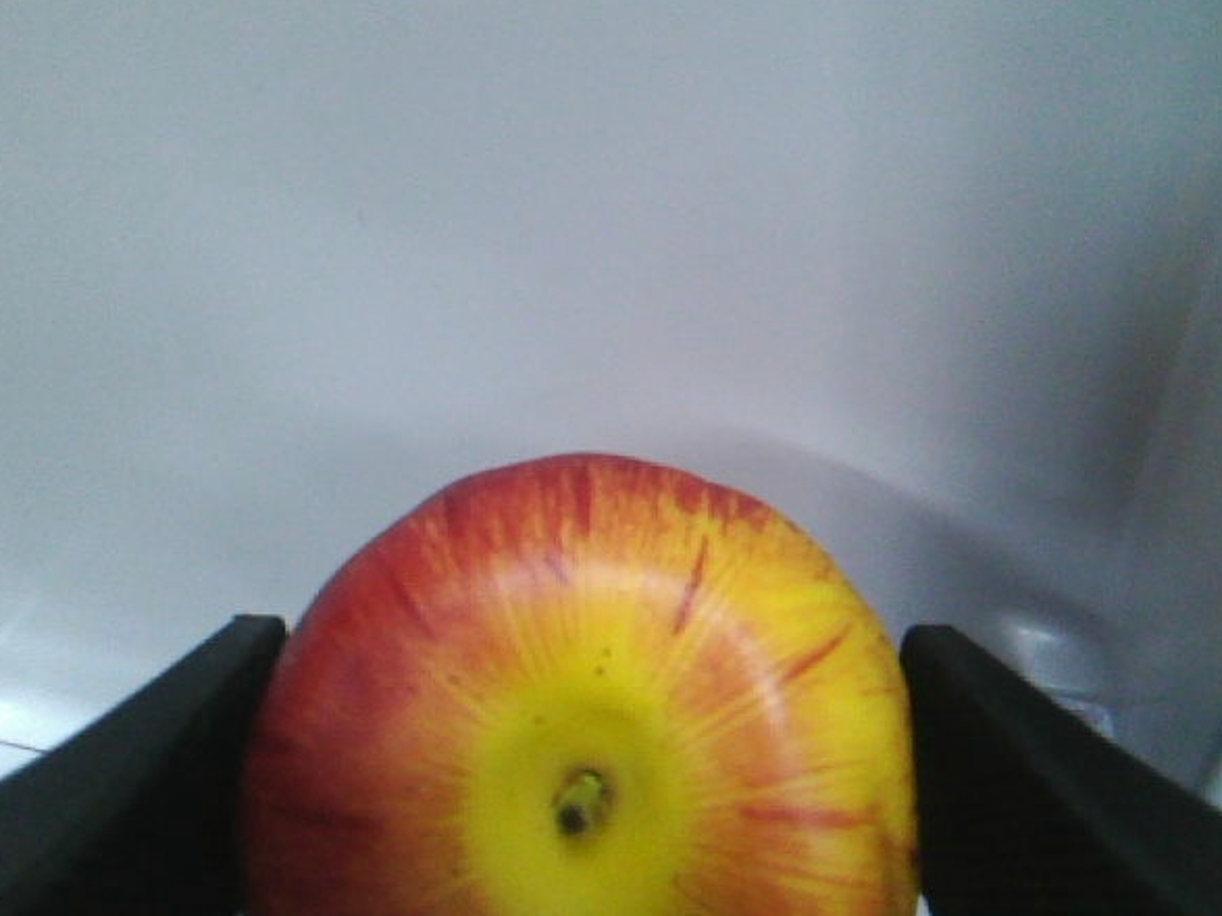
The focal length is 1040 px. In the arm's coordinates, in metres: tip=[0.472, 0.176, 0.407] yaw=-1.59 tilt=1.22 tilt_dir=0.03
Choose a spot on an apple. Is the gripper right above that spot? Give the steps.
Apple: at (581, 802)
Going straight down, the gripper lands at: (603, 694)
Error right in the picture ≈ 0.000 m
Error up in the picture ≈ -0.022 m
Picture right, in the arm's axes = (cos(yaw), sin(yaw)) = (cos(-1.59), sin(-1.59)) = (-0.019, -1.000)
Picture up, in the arm's axes = (-sin(yaw), cos(yaw)) = (1.000, -0.019)
Move = error right × picture right + error up × picture up = 0.000 × (-0.019, -1.000) + (-0.022) × (1.000, -0.019) = (-0.022, 0.000) m
Goal = tip + move = (0.472, 0.176) + (-0.022, 0.000) = (0.450, 0.176) m
Distance to move = √((-0.022)² + 0.000²) = 0.022 m
Lined up (within 0.02 m)? 0.022 ≥ 0.02, so no
